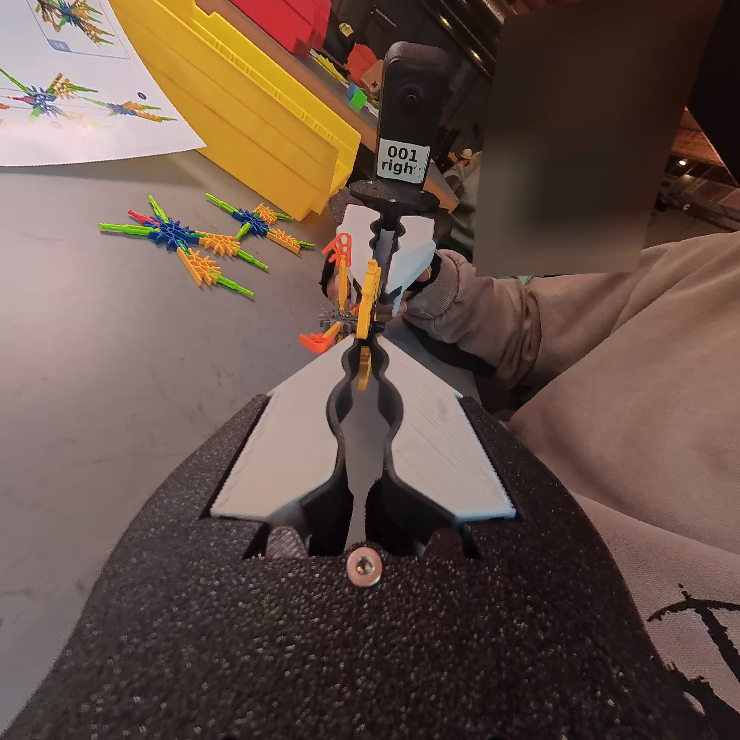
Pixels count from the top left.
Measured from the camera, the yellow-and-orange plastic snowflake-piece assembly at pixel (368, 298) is 13.3 cm away.
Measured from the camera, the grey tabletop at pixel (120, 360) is 17.3 cm away.
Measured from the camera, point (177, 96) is 33.5 cm away.
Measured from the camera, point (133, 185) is 26.9 cm away.
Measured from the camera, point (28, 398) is 13.9 cm away.
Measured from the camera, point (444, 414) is 9.0 cm away.
